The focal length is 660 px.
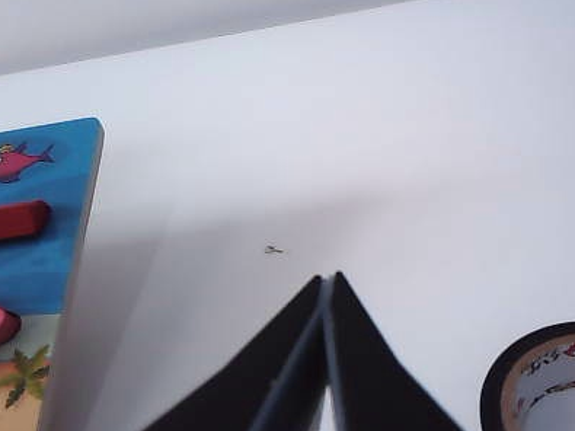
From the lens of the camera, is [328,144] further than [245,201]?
Yes

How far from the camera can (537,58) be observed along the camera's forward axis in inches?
15.56

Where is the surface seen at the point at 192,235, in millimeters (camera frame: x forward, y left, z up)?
(330, 45, -9)

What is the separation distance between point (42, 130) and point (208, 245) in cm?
8.8

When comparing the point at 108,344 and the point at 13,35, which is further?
the point at 13,35

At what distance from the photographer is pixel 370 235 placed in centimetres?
29.7

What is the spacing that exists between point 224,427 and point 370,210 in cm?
24.5

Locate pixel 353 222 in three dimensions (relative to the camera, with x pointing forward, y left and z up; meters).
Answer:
(0.308, -0.030, -0.003)

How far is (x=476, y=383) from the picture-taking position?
221mm

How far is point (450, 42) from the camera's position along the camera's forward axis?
17.43 inches

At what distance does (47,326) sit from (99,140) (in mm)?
88

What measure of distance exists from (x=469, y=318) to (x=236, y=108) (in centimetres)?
24.0

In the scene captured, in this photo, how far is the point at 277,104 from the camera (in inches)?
16.77

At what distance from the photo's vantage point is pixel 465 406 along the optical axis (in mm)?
215

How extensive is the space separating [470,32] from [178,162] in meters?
0.22

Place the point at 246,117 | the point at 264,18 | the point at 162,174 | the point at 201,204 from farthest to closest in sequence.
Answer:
the point at 264,18, the point at 246,117, the point at 162,174, the point at 201,204

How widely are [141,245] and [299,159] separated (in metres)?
0.09

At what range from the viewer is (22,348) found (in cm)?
24.3

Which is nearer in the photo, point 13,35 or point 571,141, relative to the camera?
point 571,141

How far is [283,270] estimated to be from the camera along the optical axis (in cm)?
29.1

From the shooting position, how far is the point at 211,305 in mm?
284

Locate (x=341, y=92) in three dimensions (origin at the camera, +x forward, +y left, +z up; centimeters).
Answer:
(41.9, -3.4, 7.9)

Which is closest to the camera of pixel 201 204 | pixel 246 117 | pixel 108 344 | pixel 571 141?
pixel 108 344
